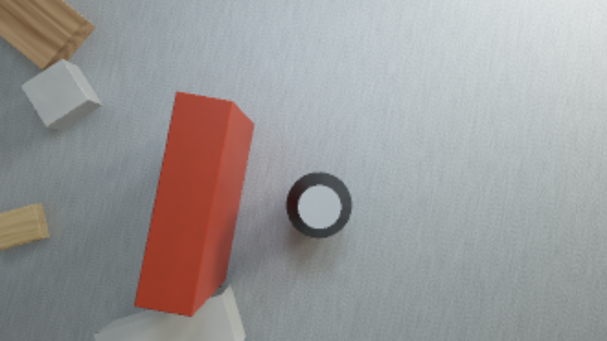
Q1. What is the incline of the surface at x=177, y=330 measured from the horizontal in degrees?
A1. 0

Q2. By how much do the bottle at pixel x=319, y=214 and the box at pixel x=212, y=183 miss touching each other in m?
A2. 0.045

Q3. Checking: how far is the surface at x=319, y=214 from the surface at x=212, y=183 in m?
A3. 0.080

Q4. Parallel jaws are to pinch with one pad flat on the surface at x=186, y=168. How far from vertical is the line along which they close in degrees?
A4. 0

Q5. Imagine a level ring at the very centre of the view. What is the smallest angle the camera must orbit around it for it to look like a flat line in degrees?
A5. 89

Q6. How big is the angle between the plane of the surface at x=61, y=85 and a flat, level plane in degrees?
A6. 0

